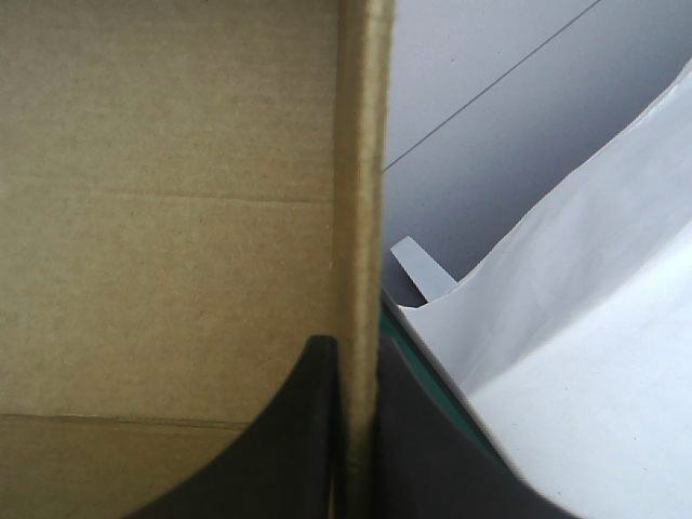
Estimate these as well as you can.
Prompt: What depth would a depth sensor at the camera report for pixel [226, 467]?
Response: approx. 7.0cm

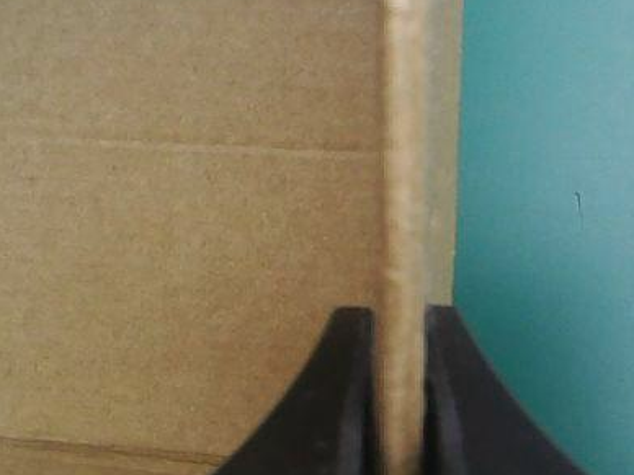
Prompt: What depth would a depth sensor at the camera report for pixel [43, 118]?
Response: approx. 17.7cm

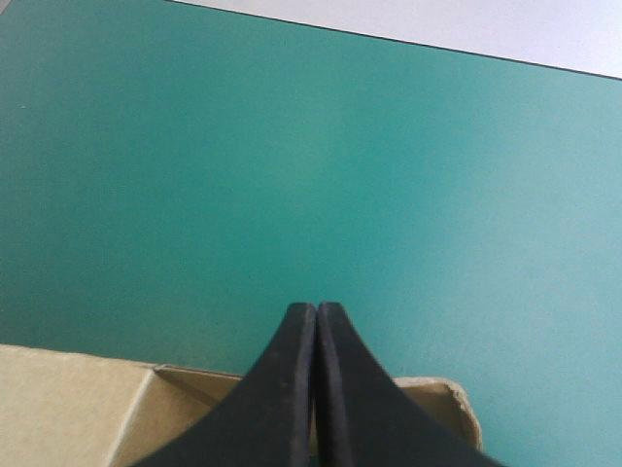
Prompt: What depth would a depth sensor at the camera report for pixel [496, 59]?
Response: approx. 38.1cm

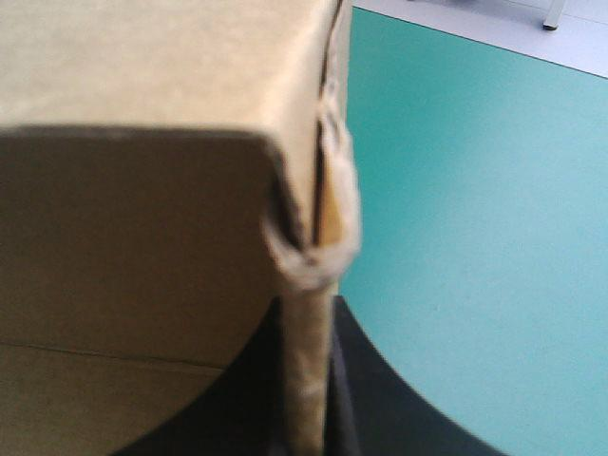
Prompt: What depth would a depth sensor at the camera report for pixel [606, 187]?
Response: approx. 29.7cm

